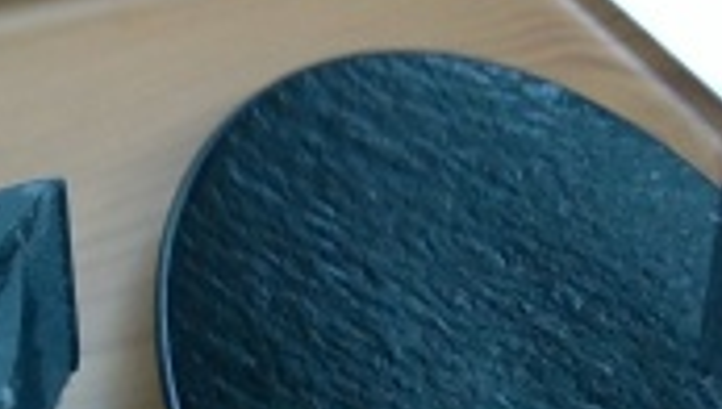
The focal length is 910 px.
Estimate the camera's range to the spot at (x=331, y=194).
0.248 metres

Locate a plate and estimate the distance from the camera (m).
(x=519, y=377), 0.239 metres

